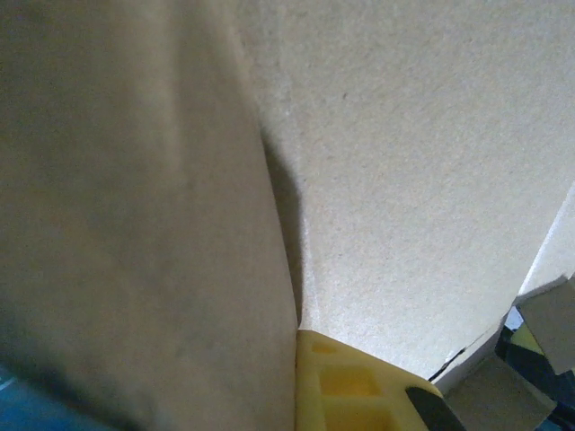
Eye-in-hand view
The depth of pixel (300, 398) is 2.4 inches.
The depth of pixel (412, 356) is 7.7 inches.
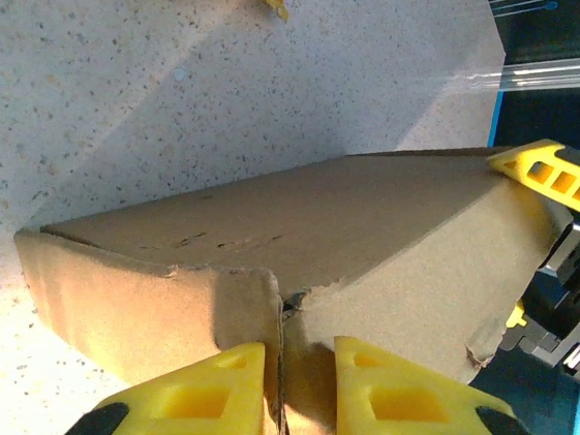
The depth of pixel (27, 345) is 7.6 inches.
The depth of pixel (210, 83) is 10.1 inches.
